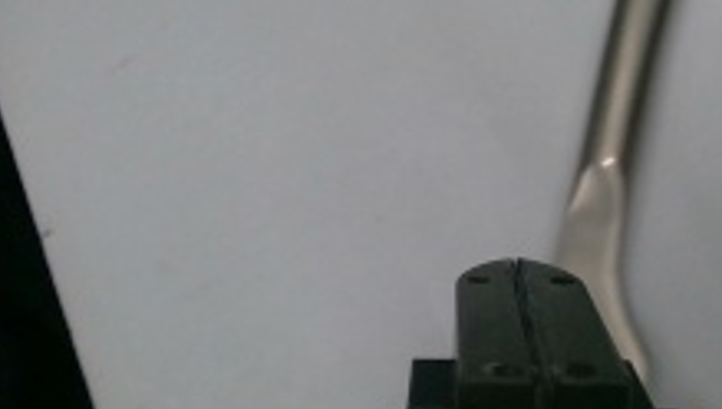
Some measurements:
Would you say the point at (x=225, y=367) sits under 0.34 m away from the camera? Reply YES or NO.

YES.

Work out how far the point at (x=703, y=374) is from the camera's viewpoint. A rough figure will do.

0.12 m.

Estimate how far from the lens the point at (x=644, y=341) is. A rough figure will do.

0.13 m.

Are the camera and the point at (x=407, y=103) separated by more than 0.2 m? Reply YES or NO.

NO.

depth of the point at (x=202, y=31)
A rough figure will do.

0.19 m.

Report the depth value at the point at (x=509, y=242). A rough figure will do.

0.14 m.

